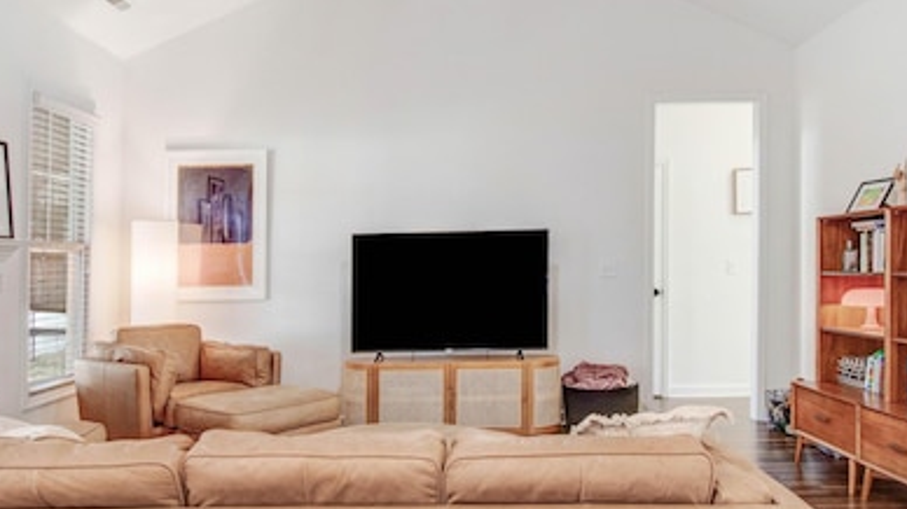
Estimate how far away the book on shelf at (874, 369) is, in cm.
418.4
